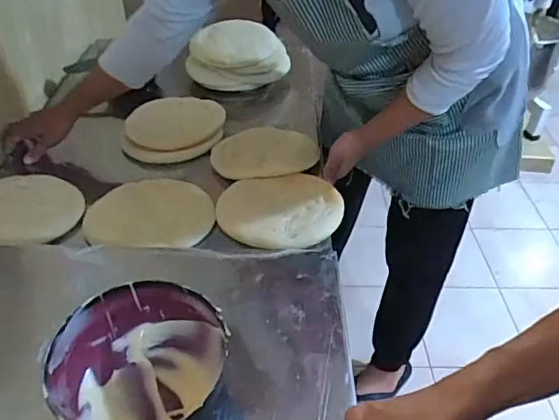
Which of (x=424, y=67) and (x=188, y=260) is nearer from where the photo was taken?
(x=188, y=260)

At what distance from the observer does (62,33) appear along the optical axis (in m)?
1.288

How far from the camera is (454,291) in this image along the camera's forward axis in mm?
1626

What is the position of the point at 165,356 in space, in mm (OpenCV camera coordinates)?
(-123, 159, 539)

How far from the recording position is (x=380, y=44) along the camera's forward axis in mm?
706

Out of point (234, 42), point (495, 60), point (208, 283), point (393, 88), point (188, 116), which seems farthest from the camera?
point (234, 42)

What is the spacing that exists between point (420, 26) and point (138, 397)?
1.886ft

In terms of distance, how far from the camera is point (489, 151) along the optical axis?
2.961 ft

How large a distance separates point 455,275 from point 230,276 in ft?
3.941

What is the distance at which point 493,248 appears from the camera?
1.750 meters

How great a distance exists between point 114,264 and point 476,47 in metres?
0.556

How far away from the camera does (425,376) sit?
1419mm

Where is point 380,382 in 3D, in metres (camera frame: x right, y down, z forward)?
(0.267, 0.457, 1.323)

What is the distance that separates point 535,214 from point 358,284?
0.820 m

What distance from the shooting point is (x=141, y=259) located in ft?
2.121

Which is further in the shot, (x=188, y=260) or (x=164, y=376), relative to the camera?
(x=188, y=260)

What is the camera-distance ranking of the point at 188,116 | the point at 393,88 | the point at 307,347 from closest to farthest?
1. the point at 307,347
2. the point at 393,88
3. the point at 188,116

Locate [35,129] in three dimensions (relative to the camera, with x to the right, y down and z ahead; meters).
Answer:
(-0.460, -0.153, 0.941)

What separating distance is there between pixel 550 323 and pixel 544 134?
2.079 m

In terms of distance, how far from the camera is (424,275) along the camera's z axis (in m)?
1.100

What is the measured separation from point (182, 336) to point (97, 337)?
8.7 cm

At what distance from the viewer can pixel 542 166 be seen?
2.146 m

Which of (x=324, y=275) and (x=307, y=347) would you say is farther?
(x=324, y=275)
